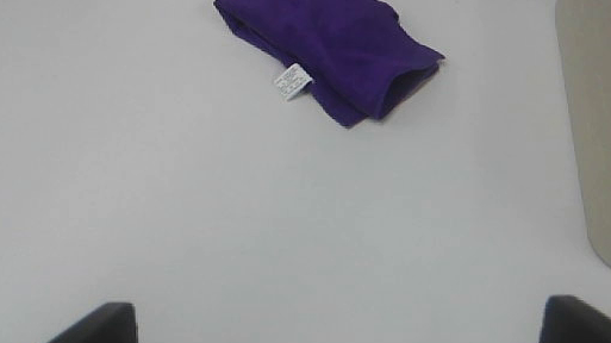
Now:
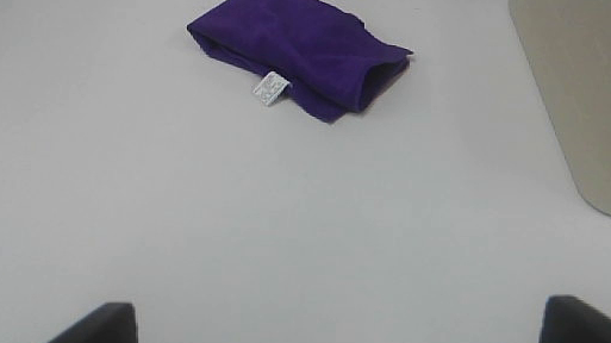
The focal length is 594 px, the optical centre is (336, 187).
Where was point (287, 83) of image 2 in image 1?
[310, 80]
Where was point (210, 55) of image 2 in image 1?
[235, 34]
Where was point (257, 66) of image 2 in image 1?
[282, 54]
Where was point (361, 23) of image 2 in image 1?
[395, 15]
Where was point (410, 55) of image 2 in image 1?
[441, 60]
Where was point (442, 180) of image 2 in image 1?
[452, 207]
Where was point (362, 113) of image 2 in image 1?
[383, 120]
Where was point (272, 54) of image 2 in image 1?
[297, 45]
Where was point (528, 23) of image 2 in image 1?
[571, 41]
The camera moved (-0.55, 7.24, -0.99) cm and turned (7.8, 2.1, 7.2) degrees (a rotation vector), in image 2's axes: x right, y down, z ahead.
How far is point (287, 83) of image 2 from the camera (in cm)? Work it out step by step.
In image 1: (310, 80)
Lens distortion: small
Without the rotation = (310, 80) rotated by (-7.8, -2.1, -7.2) degrees = (281, 167)
Parallax in y = 167 - 83 = 84 px
Pixels from centre = 167 - 187 = -20 px
Depth = (focal length × move down - pixels from centre × move ahead) / parallax = (594 × 7.24 - (-20) × (-0.99)) / 84 = (4300.56 - 19.8) / 84 = 4280.76 / 84 = 51.0 cm
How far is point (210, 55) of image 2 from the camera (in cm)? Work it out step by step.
In image 1: (235, 34)
Lens distortion: small
Without the rotation = (235, 34) rotated by (-7.8, -2.1, -7.2) degrees = (202, 132)
Parallax in y = 132 - 55 = 77 px
Pixels from centre = 132 - 187 = -55 px
Depth = (focal length × move down - pixels from centre × move ahead) / parallax = (594 × 7.24 - (-55) × (-0.99)) / 77 = (4300.56 - 54.45) / 77 = 4246.11 / 77 = 55.1 cm
